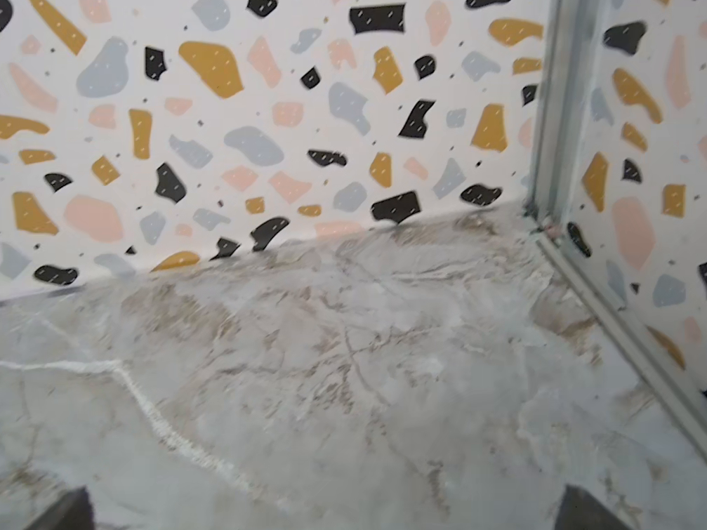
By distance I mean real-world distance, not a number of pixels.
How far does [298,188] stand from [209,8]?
185 mm

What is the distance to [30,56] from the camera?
1.301ft

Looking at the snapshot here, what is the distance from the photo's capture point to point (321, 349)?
1.323ft

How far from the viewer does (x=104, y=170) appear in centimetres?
46.6

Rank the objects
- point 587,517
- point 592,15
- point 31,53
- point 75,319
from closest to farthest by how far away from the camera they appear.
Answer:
point 587,517 < point 31,53 < point 592,15 < point 75,319

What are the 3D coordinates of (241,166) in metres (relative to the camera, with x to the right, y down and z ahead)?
(-0.120, -0.098, 0.488)

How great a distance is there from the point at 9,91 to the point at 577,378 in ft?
1.75

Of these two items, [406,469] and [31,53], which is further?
[31,53]

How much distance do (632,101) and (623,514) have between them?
0.31 meters

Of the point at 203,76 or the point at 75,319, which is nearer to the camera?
the point at 203,76

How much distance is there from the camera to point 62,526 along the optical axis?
0.08 metres

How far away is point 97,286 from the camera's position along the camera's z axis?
509 mm

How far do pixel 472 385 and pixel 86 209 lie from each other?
0.42 m

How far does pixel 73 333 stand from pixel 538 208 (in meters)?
0.51

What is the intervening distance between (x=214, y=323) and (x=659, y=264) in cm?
39.8

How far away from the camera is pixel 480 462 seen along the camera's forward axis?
1.055 feet

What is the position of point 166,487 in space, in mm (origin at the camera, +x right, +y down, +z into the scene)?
(-131, 143, 326)

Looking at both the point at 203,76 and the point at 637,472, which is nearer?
the point at 637,472

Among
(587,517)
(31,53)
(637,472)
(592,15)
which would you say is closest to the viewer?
(587,517)

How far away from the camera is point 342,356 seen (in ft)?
1.30

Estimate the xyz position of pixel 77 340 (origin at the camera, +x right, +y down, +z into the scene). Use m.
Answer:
(-0.265, 0.067, 0.439)

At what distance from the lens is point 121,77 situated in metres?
0.42

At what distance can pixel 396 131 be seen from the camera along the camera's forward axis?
493mm
